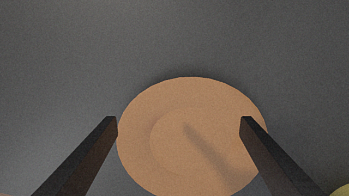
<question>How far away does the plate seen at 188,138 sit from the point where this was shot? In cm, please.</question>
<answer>22.7</answer>
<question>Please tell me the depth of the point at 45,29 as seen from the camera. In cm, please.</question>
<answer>19.5</answer>
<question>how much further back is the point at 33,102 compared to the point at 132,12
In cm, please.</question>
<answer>4.5</answer>
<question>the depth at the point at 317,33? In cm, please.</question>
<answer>17.9</answer>
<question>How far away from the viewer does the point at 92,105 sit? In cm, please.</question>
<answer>22.4</answer>
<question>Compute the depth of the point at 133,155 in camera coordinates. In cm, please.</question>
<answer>23.3</answer>
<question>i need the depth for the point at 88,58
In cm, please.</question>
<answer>20.3</answer>
